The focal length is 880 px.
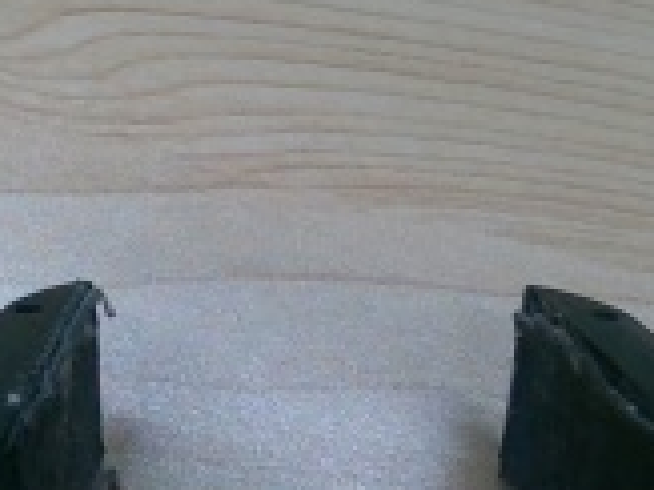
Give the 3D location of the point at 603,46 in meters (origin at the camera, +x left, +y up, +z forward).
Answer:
(-0.045, 0.033, 0.154)

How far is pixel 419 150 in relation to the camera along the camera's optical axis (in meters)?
0.138

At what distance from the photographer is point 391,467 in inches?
4.26

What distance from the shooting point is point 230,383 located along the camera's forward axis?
112 mm

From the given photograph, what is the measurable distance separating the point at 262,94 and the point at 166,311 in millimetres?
42

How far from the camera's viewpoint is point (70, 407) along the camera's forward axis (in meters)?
0.080

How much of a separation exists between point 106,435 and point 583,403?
0.189ft

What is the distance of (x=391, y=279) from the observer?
4.88 inches

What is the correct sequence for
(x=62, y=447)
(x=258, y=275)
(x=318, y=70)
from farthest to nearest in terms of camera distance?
(x=318, y=70) > (x=258, y=275) > (x=62, y=447)

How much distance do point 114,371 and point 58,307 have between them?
0.027 m

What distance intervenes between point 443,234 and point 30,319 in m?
0.065

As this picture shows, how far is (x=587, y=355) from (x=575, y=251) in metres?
0.050

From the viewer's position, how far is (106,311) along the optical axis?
11.6 cm

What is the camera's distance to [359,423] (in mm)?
111

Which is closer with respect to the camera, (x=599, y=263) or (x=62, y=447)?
(x=62, y=447)

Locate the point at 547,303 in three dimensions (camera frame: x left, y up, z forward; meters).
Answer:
(-0.022, -0.006, 0.092)

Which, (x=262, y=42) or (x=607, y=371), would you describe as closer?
(x=607, y=371)

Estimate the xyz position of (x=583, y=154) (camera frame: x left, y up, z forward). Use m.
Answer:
(-0.039, 0.013, 0.140)

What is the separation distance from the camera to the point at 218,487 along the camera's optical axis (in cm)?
10.4

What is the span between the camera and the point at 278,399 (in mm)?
112

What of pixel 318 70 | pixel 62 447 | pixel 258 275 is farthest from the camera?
pixel 318 70
